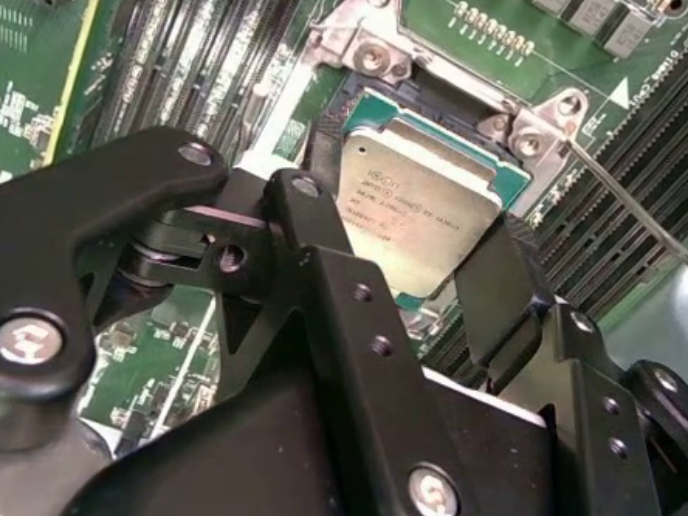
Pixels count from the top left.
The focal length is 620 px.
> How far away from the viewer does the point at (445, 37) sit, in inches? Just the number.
5.7
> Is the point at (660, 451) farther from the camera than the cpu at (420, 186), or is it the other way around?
cpu at (420, 186)
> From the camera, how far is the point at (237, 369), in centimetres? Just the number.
10.6
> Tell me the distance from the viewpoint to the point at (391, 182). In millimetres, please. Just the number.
144
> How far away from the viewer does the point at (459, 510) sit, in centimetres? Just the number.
6.4
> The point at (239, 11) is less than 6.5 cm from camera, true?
no
